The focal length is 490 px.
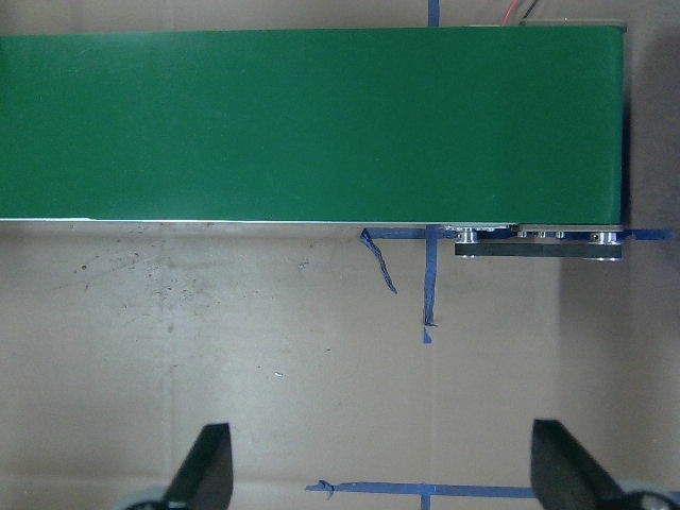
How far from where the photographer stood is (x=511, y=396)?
455 mm

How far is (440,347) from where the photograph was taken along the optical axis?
45.7 centimetres

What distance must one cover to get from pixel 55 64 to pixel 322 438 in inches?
15.65

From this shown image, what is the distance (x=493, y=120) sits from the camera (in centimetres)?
37.7

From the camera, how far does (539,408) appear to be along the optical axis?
17.86 inches

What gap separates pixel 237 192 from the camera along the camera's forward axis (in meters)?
0.389

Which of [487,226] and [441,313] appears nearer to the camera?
[487,226]

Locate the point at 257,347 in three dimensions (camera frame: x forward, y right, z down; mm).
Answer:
(467, -84, 92)

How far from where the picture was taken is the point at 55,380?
18.89 inches

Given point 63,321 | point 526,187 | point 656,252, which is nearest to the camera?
point 526,187

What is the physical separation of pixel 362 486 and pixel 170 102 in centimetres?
38.2

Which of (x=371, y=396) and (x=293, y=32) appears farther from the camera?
(x=371, y=396)

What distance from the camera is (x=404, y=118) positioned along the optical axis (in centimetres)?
38.1

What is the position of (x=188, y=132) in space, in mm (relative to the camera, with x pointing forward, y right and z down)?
(390, -125, -95)

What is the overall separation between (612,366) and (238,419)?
0.352 m

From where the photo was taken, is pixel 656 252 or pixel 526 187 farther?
pixel 656 252

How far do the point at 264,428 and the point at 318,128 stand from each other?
28.5 cm

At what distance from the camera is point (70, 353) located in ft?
1.568

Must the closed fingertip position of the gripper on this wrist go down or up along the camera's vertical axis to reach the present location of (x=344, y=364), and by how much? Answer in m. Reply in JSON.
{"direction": "down", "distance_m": 0.047}

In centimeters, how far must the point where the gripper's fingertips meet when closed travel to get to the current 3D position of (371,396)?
31.2

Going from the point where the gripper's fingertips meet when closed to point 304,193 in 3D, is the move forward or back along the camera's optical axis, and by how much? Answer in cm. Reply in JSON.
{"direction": "forward", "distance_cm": 22.6}

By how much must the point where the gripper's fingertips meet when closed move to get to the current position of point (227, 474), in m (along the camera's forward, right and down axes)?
(-0.018, -0.045, 0.005)

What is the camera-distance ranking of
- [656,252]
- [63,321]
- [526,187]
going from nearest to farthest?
1. [526,187]
2. [656,252]
3. [63,321]

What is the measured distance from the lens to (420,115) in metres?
0.380

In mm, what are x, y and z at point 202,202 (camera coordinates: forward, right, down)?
(390, -114, -39)

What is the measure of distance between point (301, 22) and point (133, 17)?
0.160m

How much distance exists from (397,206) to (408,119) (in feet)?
0.223
